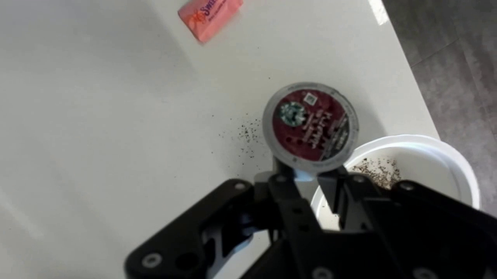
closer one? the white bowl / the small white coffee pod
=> small white coffee pod
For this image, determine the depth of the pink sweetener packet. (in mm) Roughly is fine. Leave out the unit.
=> 240
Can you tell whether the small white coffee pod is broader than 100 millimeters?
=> No.
